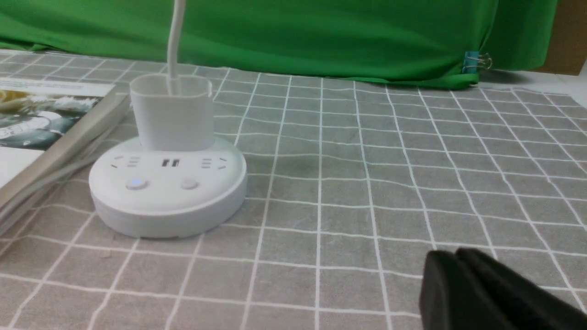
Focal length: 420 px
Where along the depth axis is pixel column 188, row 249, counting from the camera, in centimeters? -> 33.4
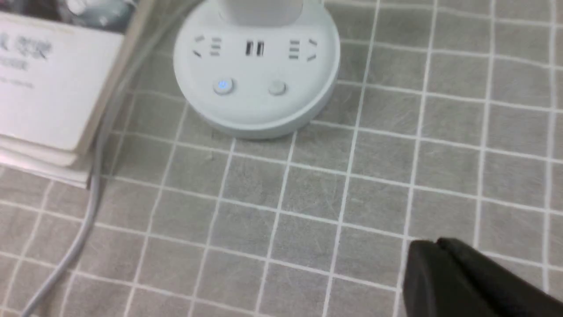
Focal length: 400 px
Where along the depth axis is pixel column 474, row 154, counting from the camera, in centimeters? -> 31.3
